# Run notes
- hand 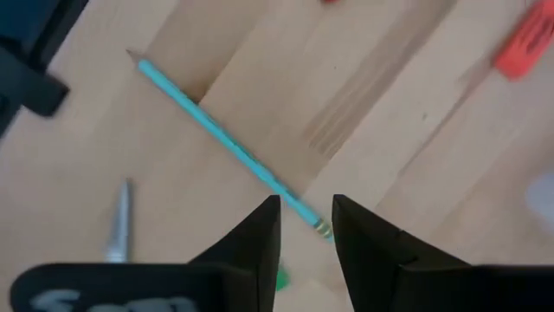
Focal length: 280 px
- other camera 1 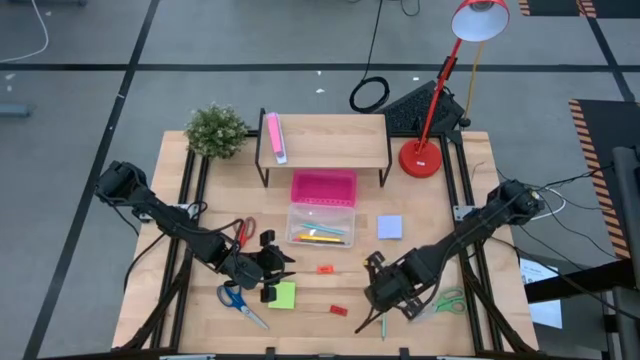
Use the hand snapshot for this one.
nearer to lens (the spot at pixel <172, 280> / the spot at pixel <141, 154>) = The spot at pixel <172, 280>.
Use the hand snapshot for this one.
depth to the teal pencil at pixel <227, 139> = 7.5 in.
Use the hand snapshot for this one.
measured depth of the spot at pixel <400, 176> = 7.9 in.
